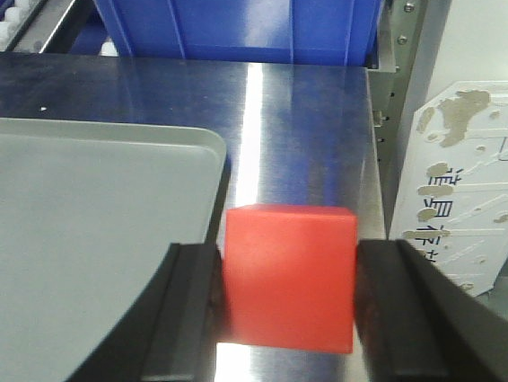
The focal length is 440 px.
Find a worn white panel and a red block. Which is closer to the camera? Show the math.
Worn white panel: pixel (485, 185), depth ≈ 94.3 cm
Red block: pixel (290, 273), depth ≈ 10.8 cm
Compare the depths: 10.8 < 94.3
Closer: red block
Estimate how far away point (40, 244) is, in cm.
34.2
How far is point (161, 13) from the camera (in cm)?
51.8
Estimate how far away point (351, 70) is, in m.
0.54
